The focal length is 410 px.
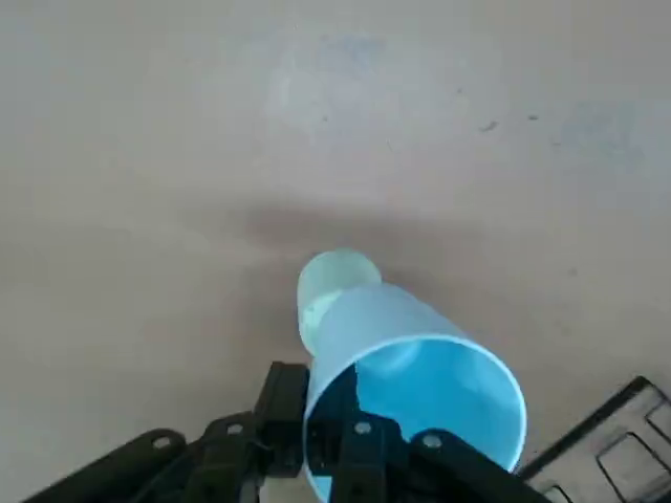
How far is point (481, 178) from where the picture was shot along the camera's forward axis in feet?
1.081

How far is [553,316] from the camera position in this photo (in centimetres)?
36.0

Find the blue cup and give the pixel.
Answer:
(414,388)

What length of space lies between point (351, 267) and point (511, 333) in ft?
0.538

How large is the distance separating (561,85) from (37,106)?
0.408 metres

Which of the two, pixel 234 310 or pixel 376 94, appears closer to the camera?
pixel 376 94

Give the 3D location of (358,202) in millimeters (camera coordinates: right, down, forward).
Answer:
(16, -44, 334)

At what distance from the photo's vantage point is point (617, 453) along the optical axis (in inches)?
15.36

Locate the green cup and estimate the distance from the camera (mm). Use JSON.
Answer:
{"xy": [332, 283], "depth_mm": 286}

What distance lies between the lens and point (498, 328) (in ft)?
1.187

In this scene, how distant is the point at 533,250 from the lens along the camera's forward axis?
34.4cm

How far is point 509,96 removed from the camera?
314 mm

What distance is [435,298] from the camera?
0.354 metres

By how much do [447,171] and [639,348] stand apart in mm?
245

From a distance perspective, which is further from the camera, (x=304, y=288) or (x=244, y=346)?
(x=244, y=346)

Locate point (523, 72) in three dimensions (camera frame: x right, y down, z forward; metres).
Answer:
(0.142, -0.141, 0.310)

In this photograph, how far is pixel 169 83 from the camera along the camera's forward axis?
310 mm

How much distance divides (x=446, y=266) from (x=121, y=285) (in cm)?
28.1
